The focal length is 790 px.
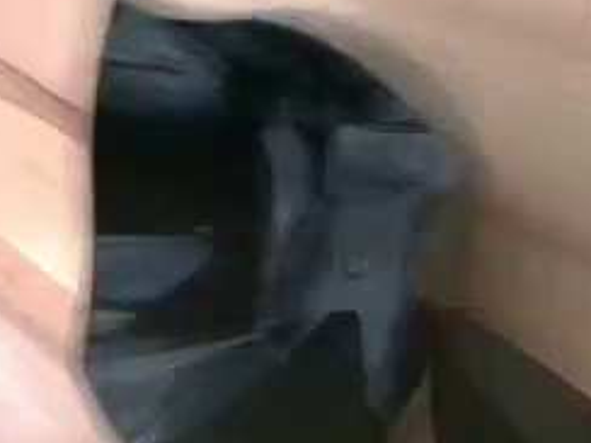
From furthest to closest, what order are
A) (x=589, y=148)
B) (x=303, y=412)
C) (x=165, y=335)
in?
(x=165, y=335) → (x=589, y=148) → (x=303, y=412)

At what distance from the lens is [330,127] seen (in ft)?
0.444

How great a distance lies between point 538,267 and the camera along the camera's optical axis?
0.423 feet

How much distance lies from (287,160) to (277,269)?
0.76 inches

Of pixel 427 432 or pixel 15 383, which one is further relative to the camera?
pixel 15 383

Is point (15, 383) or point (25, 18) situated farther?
point (15, 383)

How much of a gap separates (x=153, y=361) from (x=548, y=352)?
0.069 metres

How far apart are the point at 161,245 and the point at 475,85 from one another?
6.1cm

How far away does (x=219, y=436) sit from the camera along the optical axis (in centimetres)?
6.8

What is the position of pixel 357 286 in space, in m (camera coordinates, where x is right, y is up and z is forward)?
(0.011, -0.011, 0.138)

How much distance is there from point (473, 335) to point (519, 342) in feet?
0.143

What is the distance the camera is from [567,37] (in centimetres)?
12.0

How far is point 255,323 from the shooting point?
14.0 cm

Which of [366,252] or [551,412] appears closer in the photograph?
[551,412]

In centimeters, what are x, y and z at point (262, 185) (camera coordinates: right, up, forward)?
(-0.5, 0.6, 13.6)

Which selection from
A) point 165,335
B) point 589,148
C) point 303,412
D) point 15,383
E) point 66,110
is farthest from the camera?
point 15,383

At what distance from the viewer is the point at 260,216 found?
137mm

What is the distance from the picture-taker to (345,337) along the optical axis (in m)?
0.094

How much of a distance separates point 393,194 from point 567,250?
31 mm

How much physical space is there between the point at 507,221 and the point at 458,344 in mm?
47

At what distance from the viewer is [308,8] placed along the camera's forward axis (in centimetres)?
15.5

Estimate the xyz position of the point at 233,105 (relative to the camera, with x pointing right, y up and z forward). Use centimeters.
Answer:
(-1.0, 2.0, 13.4)

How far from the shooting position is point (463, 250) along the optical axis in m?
0.138
